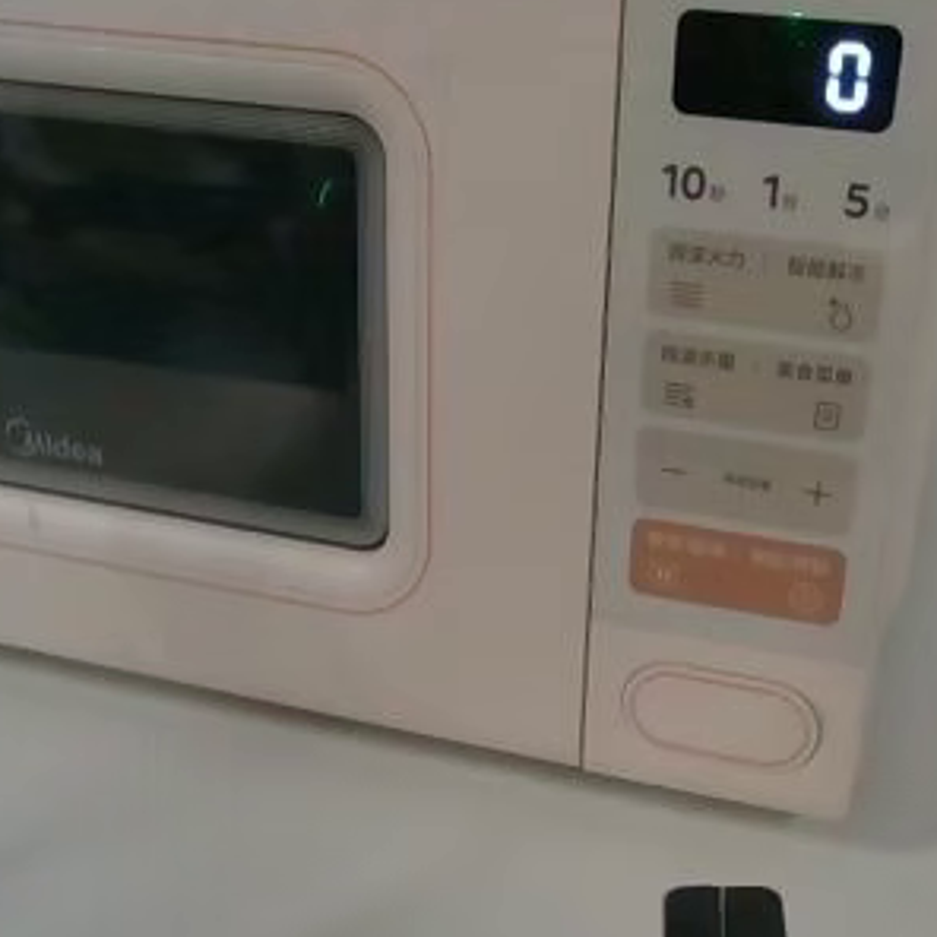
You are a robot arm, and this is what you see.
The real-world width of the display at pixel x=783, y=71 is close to 2.3 cm.
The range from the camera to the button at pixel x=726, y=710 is 35.6 cm.
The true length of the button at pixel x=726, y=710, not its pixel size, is 5.6 cm.
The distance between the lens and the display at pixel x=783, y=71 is 29.0 cm.
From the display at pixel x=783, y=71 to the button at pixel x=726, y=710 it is 17.4 cm.
